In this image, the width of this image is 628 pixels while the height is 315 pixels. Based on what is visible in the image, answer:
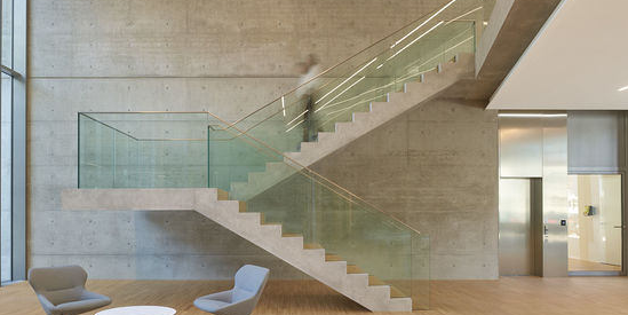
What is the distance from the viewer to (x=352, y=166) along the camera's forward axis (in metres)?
11.7

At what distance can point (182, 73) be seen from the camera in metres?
11.7

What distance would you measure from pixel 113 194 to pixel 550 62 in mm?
6749

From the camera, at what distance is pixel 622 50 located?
7236mm

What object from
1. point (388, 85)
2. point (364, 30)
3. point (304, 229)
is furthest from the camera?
point (364, 30)

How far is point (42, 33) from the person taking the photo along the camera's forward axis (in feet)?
38.5

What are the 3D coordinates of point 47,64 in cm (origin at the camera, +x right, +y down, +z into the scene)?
(-566, -197, 1169)

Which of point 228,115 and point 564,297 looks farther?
point 228,115

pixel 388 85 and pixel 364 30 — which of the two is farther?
pixel 364 30

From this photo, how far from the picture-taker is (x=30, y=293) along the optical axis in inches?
383

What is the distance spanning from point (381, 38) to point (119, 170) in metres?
6.25

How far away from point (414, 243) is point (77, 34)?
8.31 meters

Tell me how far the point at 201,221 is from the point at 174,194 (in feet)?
10.7

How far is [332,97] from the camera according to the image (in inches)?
395

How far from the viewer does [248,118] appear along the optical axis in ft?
31.1

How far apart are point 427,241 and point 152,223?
5.74m

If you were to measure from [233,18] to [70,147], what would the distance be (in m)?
4.39

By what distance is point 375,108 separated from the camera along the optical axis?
32.3 feet

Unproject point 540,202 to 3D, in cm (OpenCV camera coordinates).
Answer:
(488, 96, 1190)

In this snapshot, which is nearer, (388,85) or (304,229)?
(304,229)

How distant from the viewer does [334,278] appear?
8.16 m

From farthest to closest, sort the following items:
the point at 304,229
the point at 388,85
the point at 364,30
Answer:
the point at 364,30
the point at 388,85
the point at 304,229

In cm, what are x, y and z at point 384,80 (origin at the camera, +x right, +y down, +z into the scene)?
(129, -139, 1004)
